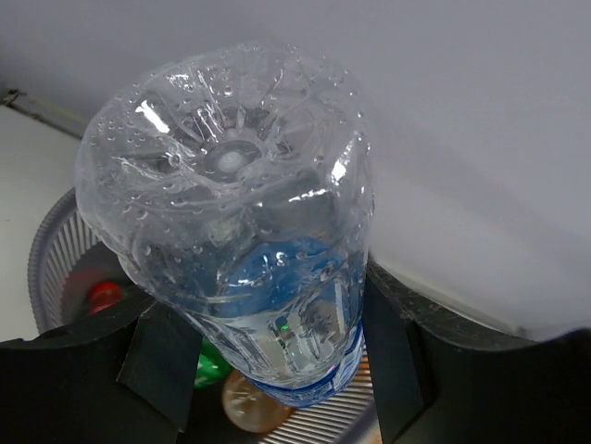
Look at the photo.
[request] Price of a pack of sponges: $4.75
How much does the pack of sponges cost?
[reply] It costs $4.75.
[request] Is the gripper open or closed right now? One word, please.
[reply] Closed
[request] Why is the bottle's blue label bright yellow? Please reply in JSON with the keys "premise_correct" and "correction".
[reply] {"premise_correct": false, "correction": "The label on the bottle is blue, not yellow."}
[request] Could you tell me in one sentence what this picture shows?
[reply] A black gripper holds a clear plastic bottle, bottom end toward the camera, above a grey slatted basket with a few colourful items inside.
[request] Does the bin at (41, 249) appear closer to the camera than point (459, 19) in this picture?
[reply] yep
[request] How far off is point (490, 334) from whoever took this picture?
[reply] 2.8 inches
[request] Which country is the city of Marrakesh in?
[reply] Marrakesh is in Morocco.
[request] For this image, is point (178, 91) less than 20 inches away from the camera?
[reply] yep
